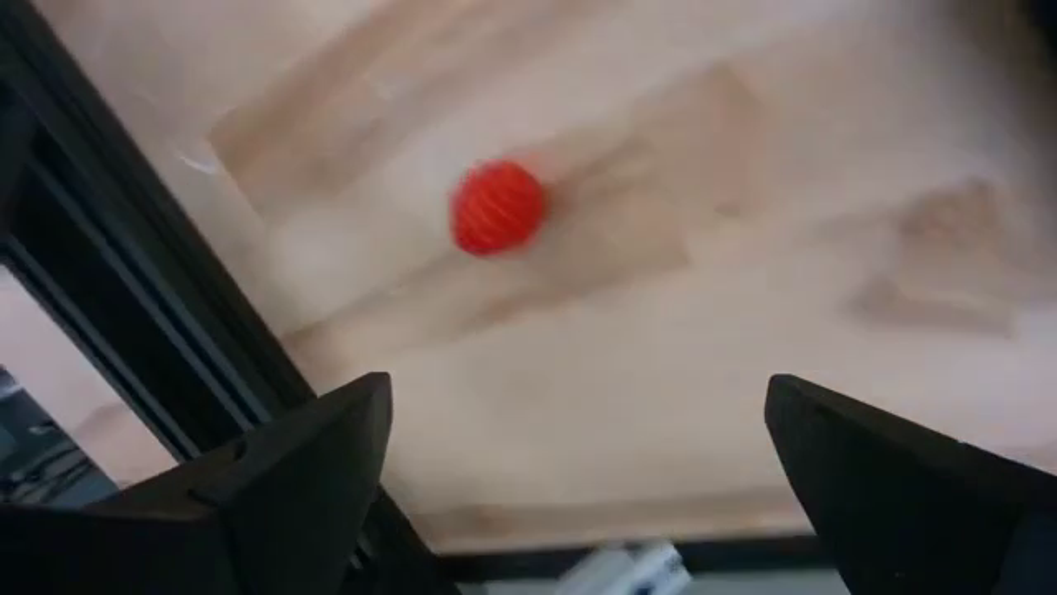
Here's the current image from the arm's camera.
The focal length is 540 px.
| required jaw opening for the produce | 1.2 inches |
